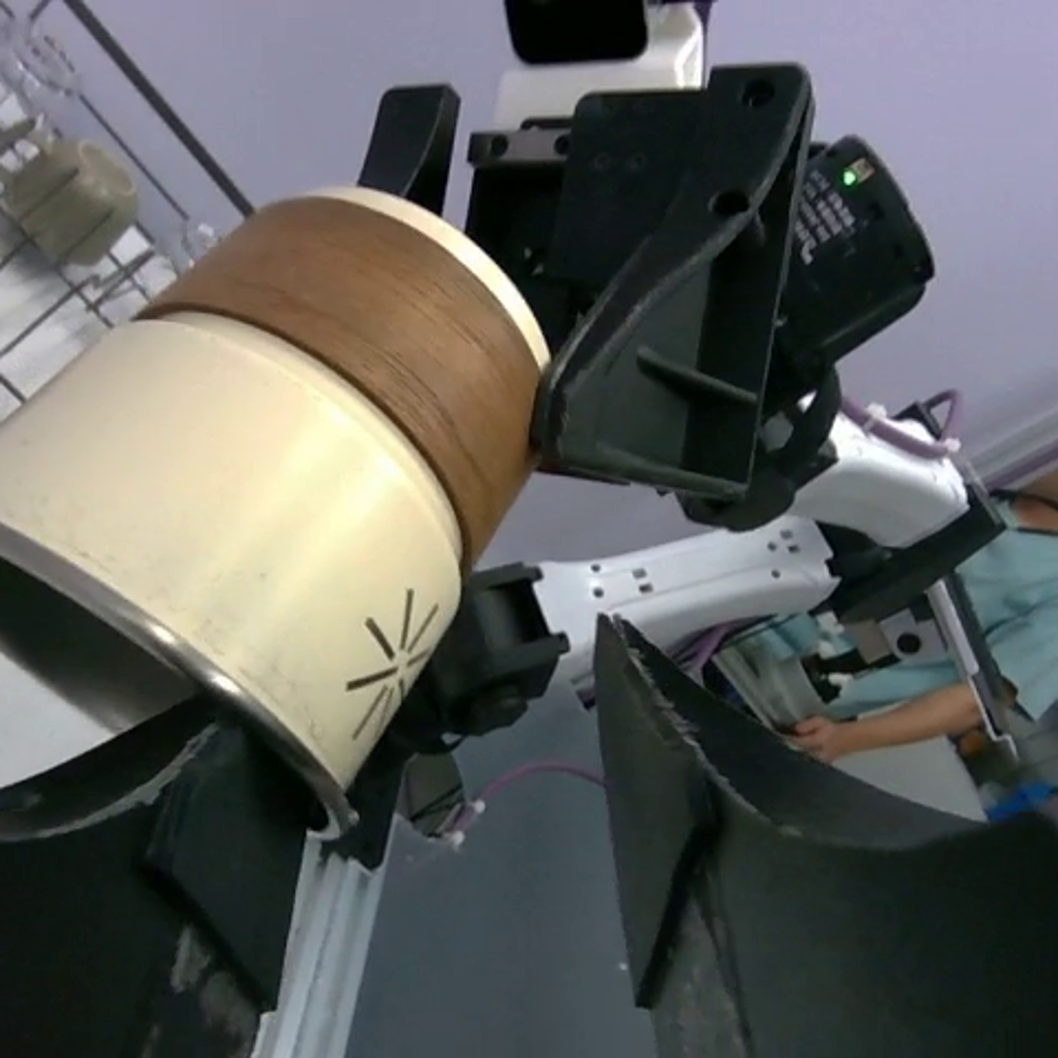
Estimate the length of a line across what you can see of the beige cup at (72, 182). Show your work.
Actual size: about 7.0 cm
Edge pixels: (24, 231), (105, 150)
Size in pixels = sqrt((105 - 24)^2 + (231 - 150)^2) = 115 px
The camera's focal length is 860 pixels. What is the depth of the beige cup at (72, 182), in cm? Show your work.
Depth = focal length * actual size / size in pixels = 860 * 7.0 / 115 = 52.3 cm
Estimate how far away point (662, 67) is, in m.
0.237
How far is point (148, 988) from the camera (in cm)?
8.1
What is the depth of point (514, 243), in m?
0.253
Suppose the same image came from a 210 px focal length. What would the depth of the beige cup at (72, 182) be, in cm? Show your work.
Depth = focal length * actual size / size in pixels = 210 * 7.0 / 115 = 12.8 cm
